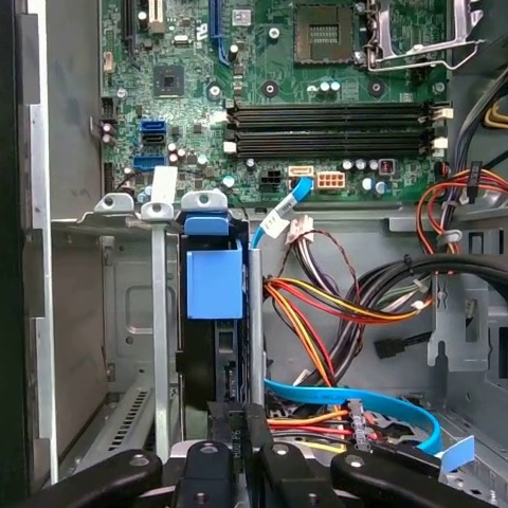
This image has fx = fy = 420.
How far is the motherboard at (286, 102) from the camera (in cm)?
28.8
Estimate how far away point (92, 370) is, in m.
0.271
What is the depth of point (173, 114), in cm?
29.5
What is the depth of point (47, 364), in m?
0.151
